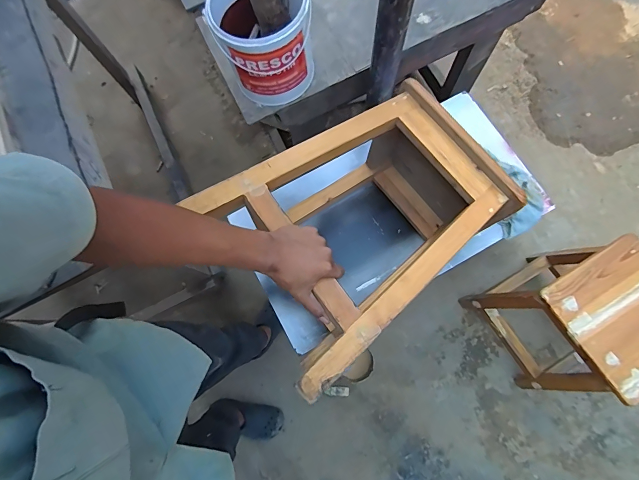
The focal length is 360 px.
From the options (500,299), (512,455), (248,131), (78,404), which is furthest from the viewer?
(248,131)

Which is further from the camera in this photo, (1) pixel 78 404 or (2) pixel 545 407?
(2) pixel 545 407

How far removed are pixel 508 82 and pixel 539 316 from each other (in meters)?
1.049

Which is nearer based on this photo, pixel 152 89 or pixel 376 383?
pixel 376 383

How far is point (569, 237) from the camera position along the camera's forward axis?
1402 millimetres

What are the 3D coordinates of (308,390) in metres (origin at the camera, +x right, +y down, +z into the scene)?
(-0.016, 0.191, 0.465)

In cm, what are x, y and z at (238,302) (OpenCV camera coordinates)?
(-29.3, 22.2, 127.3)

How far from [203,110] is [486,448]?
5.709 ft

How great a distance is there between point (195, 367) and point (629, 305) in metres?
0.984

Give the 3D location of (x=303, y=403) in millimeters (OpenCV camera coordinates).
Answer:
(-61, 571, 1272)

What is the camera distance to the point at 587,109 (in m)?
1.581

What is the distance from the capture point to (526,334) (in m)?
1.309

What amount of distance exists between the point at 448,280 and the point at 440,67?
0.847 m

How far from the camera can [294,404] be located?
1268mm

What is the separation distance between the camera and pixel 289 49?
25.06 inches

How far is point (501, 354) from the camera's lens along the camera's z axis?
1287 mm

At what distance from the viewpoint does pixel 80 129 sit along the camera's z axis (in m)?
0.673

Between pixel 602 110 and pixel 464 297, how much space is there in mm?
1084

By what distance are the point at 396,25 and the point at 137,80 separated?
53.50 inches

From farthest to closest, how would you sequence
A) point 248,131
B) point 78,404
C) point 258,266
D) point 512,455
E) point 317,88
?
point 248,131 → point 512,455 → point 317,88 → point 258,266 → point 78,404

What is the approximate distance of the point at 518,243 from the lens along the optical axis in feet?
4.560

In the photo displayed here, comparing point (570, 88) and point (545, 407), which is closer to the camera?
point (545, 407)

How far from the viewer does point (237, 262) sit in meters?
0.451
